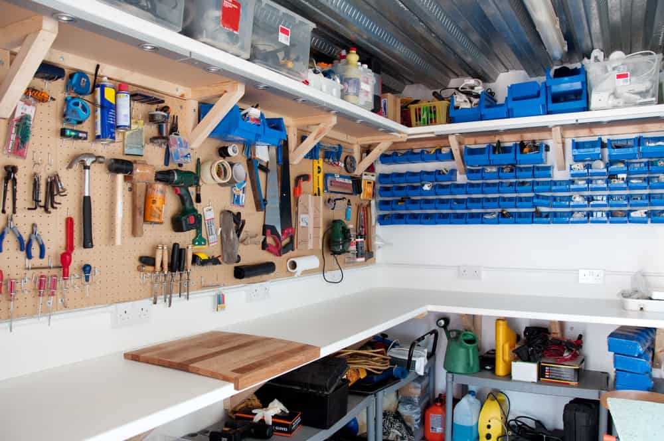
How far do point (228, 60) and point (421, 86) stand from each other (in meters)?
2.33

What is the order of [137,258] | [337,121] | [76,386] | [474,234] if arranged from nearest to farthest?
[76,386], [137,258], [337,121], [474,234]

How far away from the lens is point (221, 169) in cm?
230

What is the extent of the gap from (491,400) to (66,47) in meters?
3.08

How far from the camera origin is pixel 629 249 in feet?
10.4

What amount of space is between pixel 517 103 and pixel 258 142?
164 centimetres

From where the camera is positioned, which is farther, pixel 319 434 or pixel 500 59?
pixel 500 59

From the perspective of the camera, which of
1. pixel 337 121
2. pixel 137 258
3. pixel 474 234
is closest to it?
pixel 137 258

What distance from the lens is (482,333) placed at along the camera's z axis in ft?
11.7

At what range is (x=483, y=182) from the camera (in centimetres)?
347

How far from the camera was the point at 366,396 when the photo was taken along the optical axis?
2.64 meters

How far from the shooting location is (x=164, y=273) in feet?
6.68

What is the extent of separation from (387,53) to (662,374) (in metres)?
2.49

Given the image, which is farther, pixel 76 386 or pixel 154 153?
pixel 154 153

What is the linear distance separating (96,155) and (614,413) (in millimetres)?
2024

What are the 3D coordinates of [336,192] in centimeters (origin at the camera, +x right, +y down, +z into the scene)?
(3, -18, 332)

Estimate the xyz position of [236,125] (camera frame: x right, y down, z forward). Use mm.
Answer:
(-402, -399, 2168)

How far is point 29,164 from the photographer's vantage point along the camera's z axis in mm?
1616

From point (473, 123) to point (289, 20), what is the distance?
56.2 inches

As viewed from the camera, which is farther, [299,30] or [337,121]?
[337,121]

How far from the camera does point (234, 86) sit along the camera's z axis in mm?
2016

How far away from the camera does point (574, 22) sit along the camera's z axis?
263 centimetres

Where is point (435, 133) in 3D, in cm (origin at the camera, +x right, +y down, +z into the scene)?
(67, -56, 331)
